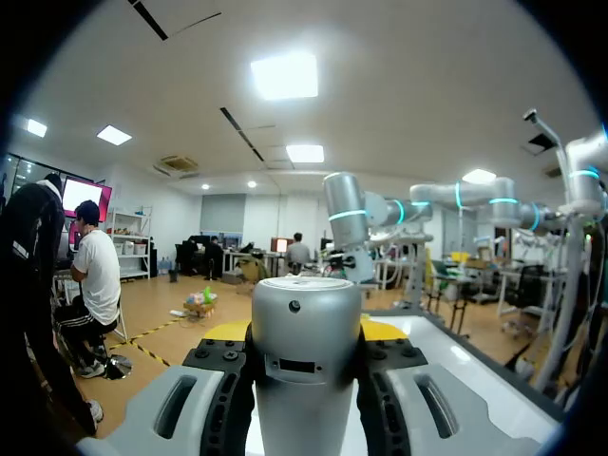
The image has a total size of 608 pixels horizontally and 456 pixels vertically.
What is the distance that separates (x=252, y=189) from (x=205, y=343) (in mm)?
5457

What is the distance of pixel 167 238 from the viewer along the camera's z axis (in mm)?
4440

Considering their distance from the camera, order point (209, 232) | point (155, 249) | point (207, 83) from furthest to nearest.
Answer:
point (209, 232)
point (155, 249)
point (207, 83)

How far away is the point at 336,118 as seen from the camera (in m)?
2.252

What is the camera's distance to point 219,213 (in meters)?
5.421

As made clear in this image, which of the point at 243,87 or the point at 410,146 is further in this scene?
the point at 410,146

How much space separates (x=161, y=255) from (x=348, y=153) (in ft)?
16.481

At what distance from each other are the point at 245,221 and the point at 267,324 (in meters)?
5.572

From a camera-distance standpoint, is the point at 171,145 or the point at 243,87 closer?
the point at 243,87

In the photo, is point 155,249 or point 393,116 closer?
point 393,116

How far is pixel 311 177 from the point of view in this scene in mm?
4305

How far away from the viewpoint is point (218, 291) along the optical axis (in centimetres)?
368.0

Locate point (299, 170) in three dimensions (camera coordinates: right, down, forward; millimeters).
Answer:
(-194, -1358, 4077)

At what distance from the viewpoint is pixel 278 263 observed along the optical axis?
513.0 cm

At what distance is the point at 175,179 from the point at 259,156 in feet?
8.470

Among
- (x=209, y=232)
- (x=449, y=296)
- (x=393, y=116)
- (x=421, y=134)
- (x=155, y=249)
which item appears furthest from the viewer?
(x=209, y=232)

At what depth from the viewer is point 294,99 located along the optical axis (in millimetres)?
1899

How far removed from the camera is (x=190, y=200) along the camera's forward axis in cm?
523.1

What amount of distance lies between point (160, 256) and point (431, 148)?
6.355 m

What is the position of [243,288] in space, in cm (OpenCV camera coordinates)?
(-140.7, 114.7, 407.9)

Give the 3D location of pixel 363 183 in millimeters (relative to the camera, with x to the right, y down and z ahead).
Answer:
(1274, -1203, 4496)

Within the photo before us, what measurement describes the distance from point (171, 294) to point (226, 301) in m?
1.066

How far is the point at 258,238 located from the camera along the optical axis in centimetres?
529.7
